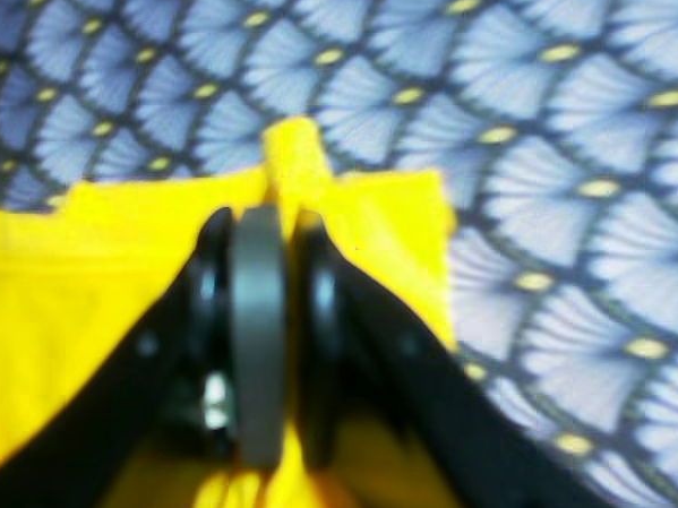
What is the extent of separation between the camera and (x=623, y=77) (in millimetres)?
157

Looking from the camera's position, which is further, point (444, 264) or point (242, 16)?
point (242, 16)

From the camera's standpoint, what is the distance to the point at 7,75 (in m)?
0.209

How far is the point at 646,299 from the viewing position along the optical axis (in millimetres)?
146

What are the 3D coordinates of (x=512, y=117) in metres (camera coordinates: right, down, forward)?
(0.043, -0.034, 0.163)

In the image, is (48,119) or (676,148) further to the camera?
(48,119)

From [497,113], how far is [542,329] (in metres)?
0.056

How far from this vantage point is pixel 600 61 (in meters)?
0.159

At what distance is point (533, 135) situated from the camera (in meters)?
0.160

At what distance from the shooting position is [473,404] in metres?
0.073

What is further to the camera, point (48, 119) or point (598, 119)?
point (48, 119)

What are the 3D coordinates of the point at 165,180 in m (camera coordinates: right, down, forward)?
(-0.053, -0.022, 0.186)

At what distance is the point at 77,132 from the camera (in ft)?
0.649

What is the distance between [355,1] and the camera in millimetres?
181

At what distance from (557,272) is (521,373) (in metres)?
0.026

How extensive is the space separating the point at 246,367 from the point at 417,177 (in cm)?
8.6
